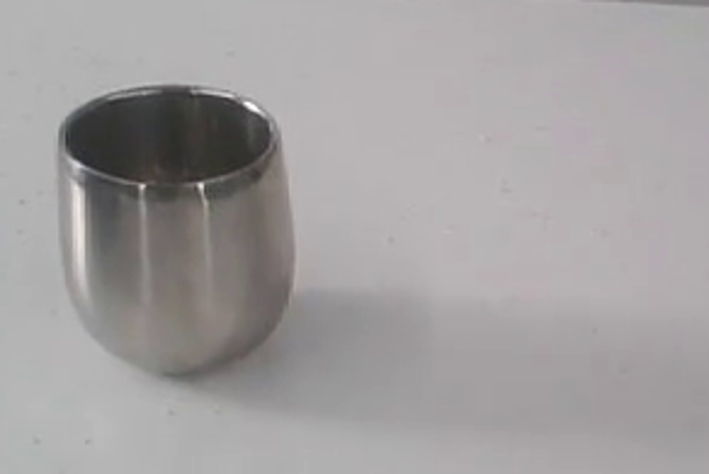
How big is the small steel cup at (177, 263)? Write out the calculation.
Actual size ≈ 9.5 cm
Edges: (172, 88), (181, 373)
Size in the image = √((181 − 172)² + (373 − 88)²) = 285 px
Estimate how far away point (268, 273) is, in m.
0.380
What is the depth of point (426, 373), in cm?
40.8
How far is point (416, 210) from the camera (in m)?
0.494
